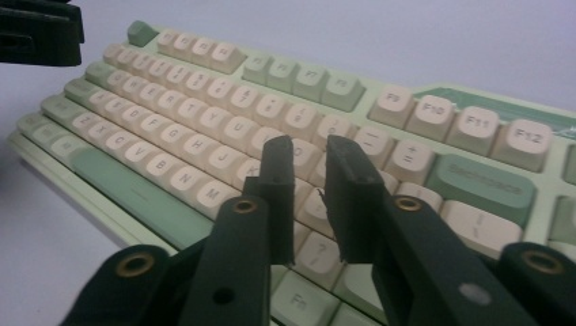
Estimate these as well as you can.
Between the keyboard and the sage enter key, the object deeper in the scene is the keyboard.
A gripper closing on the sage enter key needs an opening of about 17 millimetres.
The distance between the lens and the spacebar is 134 millimetres.
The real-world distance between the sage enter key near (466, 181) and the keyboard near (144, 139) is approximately 168 millimetres.
